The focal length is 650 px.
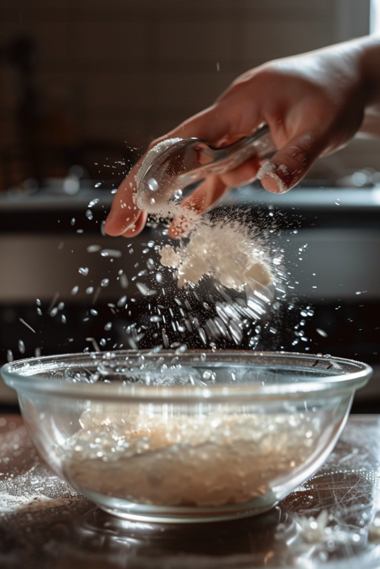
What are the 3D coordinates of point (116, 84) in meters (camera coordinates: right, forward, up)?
(-0.30, 2.66, 0.81)

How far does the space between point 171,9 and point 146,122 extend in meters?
0.46

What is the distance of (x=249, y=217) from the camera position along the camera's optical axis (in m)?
0.78

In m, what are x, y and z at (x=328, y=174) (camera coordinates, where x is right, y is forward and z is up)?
(0.54, 2.54, 0.43)

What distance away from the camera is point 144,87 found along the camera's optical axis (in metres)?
2.66

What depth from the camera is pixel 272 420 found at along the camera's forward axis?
1.44ft

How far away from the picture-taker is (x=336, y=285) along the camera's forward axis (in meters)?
1.78

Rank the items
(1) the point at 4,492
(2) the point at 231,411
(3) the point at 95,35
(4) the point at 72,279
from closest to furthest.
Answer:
(2) the point at 231,411 → (1) the point at 4,492 → (4) the point at 72,279 → (3) the point at 95,35

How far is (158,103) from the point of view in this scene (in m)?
2.66

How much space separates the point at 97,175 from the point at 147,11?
738mm

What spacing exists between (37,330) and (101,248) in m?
0.34

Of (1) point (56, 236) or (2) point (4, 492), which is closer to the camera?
(2) point (4, 492)

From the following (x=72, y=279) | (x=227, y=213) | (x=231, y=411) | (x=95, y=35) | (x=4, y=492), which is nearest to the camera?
(x=231, y=411)

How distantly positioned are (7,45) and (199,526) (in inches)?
101

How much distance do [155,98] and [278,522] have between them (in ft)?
7.85

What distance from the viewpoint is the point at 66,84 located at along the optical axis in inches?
104

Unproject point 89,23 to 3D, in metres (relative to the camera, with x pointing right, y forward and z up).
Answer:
(-0.41, 2.62, 1.05)

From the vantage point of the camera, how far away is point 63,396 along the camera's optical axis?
44 cm

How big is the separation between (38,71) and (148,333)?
218 centimetres

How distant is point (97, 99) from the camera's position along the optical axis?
2650 millimetres

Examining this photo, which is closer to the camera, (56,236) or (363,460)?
(363,460)

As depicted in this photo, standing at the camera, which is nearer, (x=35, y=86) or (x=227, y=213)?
(x=227, y=213)

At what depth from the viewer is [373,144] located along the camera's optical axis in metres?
2.64
